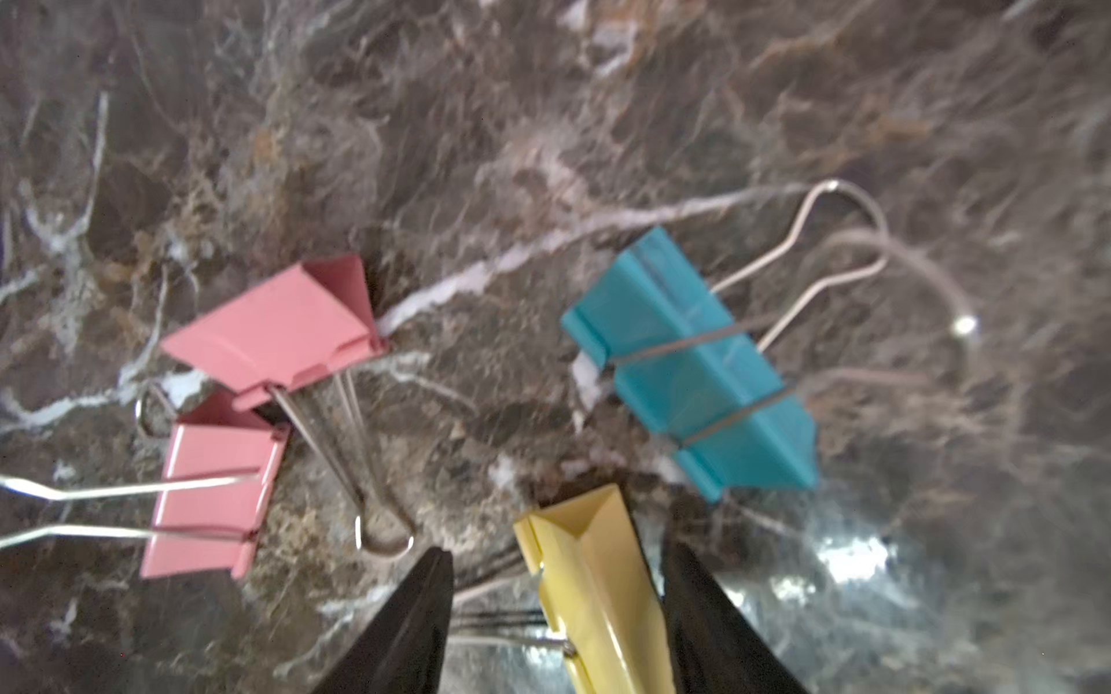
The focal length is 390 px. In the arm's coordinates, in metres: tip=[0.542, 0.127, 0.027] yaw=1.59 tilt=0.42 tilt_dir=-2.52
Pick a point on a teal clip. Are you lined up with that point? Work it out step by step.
Teal clip: pixel (690, 360)
Spot straight below the gripper: (553, 570)
Offset right in the image ≈ 0.028 m
Offset up in the image ≈ 0.051 m
Image right, in the arm's axes = (cos(yaw), sin(yaw)) = (cos(1.59), sin(1.59)) = (-0.019, 1.000)
Image up, in the arm's axes = (-sin(yaw), cos(yaw)) = (-1.000, -0.019)
Move = offset right × image right + offset up × image up = 0.028 × (-0.019, 1.000) + 0.051 × (-1.000, -0.019) = (-0.052, 0.027) m
Goal = tip + move = (0.542, 0.127) + (-0.052, 0.027) = (0.490, 0.154) m
Distance to move = √((-0.052)² + 0.027²) = 0.059 m
Lined up (within 0.02 m)? 0.059 ≥ 0.02, so no
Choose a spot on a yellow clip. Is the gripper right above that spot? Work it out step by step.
Yellow clip: pixel (596, 588)
Spot straight below the gripper: (553, 570)
Offset right in the image ≈ 0.011 m
Offset up in the image ≈ 0.003 m
Image right, in the arm's axes = (cos(yaw), sin(yaw)) = (cos(1.59), sin(1.59)) = (-0.019, 1.000)
Image up, in the arm's axes = (-sin(yaw), cos(yaw)) = (-1.000, -0.019)
Move = offset right × image right + offset up × image up = 0.011 × (-0.019, 1.000) + 0.003 × (-1.000, -0.019) = (-0.003, 0.011) m
Goal = tip + move = (0.542, 0.127) + (-0.003, 0.011) = (0.539, 0.138) m
Distance to move = √((-0.003)² + 0.011²) = 0.011 m
Lined up (within 0.02 m)? 0.011 < 0.02, so yes
